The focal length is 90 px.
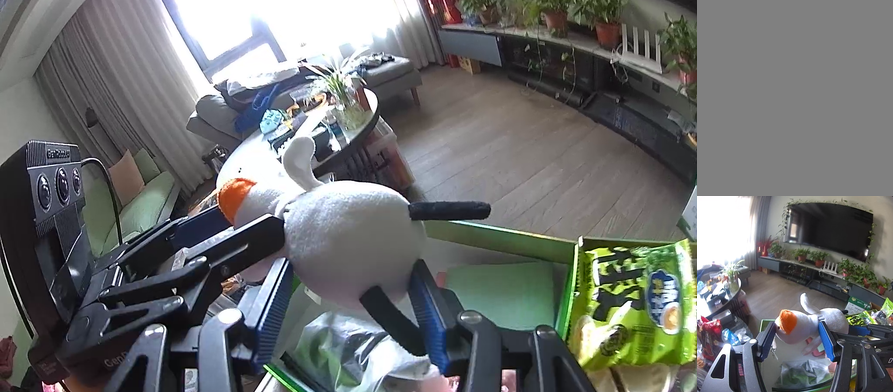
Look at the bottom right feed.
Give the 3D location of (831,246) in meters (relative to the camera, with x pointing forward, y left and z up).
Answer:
(1.304, -0.588, 0.797)

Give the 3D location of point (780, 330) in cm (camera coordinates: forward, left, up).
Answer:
(9.6, 1.7, -4.0)

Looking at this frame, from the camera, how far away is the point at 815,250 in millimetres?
1497

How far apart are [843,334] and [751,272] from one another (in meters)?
2.483

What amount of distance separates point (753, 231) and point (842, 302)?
8.185 feet

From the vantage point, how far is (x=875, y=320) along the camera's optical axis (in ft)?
0.776

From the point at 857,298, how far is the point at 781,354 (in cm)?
140.0

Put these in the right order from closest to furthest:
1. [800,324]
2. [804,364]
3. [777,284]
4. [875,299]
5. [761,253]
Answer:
1. [800,324]
2. [804,364]
3. [875,299]
4. [777,284]
5. [761,253]

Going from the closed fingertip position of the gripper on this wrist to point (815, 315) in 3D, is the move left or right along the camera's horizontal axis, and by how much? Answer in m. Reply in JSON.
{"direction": "right", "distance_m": 0.024}

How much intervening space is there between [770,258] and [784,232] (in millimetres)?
649

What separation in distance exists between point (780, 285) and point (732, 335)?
4.485ft

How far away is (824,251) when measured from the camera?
142.1 centimetres

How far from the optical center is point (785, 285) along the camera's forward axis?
5.619 feet

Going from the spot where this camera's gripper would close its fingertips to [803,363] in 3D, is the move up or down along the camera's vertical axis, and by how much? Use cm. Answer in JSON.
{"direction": "down", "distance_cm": 12.4}

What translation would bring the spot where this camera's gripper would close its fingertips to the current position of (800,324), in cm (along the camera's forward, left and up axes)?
(-2.9, -0.2, 0.7)

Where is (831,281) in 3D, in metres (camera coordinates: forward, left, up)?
(1.591, -0.663, 0.238)

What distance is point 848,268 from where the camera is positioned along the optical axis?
1.154 meters

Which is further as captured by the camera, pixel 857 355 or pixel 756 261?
pixel 756 261

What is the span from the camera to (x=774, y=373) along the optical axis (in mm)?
160

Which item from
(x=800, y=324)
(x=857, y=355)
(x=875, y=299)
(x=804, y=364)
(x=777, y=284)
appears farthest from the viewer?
(x=777, y=284)

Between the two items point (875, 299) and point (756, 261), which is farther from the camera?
point (756, 261)

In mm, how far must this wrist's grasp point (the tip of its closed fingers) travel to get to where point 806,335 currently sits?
29

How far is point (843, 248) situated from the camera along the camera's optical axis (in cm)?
120.0

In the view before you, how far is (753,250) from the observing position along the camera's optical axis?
199.0 cm

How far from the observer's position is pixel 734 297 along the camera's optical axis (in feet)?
2.009

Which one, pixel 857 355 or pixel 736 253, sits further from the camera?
pixel 736 253

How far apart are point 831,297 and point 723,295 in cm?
146.7
